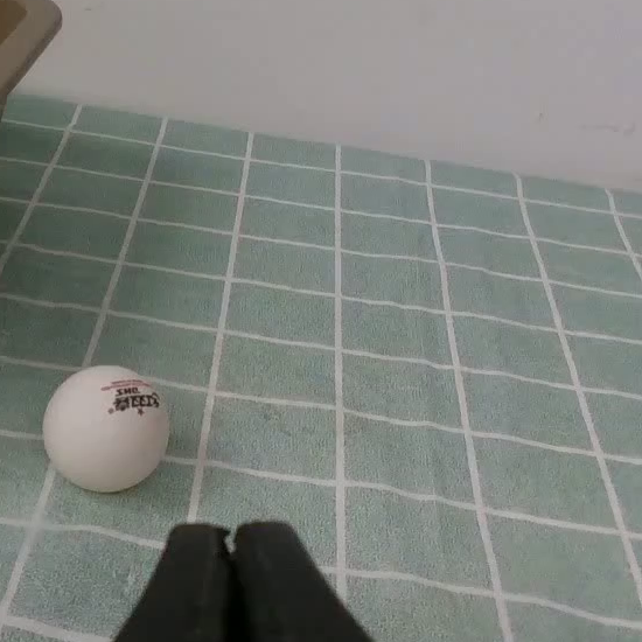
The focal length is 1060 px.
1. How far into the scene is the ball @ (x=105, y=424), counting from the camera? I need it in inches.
12.7 in
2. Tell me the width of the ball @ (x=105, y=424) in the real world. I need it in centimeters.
3.9 cm
